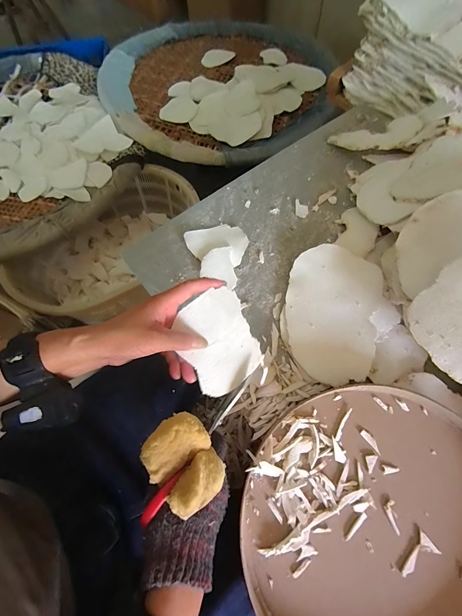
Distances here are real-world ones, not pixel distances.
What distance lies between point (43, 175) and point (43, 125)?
0.206 metres

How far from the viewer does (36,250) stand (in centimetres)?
84.2

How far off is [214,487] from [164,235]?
15.28 inches

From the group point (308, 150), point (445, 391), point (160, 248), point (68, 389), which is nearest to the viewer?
point (68, 389)

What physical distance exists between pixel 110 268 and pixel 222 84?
0.765 meters

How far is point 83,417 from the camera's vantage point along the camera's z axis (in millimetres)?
399

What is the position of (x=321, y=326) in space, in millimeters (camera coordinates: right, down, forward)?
(127, 25, 416)

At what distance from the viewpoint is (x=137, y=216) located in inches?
45.24

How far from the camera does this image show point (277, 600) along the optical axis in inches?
12.74

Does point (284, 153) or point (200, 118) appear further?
point (200, 118)

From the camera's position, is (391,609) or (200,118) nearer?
(391,609)

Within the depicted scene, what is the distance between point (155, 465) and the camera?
257 millimetres

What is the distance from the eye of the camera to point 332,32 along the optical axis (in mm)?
1273

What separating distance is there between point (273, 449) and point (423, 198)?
406 millimetres

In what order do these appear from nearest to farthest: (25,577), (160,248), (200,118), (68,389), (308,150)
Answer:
(25,577) < (68,389) < (160,248) < (308,150) < (200,118)

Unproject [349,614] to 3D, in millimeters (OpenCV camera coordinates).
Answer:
(128, 331, 320)

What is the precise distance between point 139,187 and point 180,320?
0.847 m

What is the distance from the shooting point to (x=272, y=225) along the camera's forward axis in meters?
0.505

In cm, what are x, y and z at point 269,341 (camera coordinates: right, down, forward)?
(5.5, 4.8, 42.5)

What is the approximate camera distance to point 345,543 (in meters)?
0.337

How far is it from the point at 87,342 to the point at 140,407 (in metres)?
0.176

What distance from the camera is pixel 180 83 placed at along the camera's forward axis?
1.098 m

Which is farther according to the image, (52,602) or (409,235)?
(409,235)
